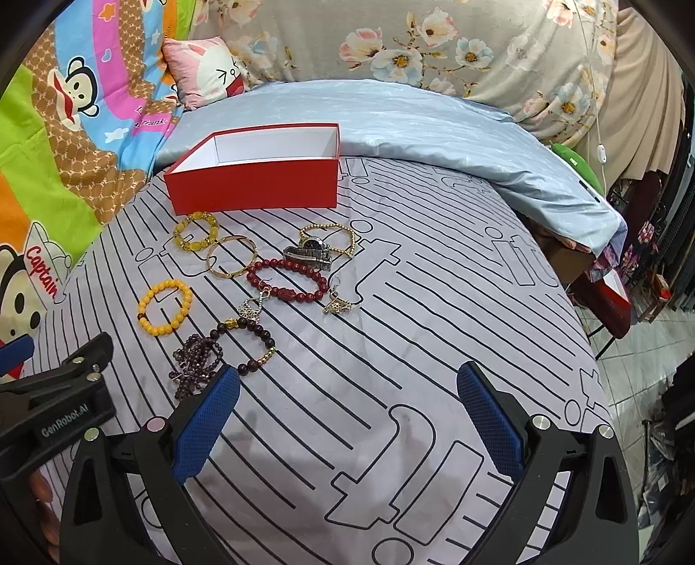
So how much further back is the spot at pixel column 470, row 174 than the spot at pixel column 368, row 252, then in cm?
17.9
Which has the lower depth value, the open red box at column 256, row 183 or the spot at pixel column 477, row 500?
spot at pixel column 477, row 500
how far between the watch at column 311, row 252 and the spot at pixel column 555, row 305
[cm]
27.2
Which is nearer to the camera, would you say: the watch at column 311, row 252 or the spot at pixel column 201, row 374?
spot at pixel column 201, row 374
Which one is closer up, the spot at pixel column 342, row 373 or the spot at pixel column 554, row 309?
spot at pixel column 342, row 373
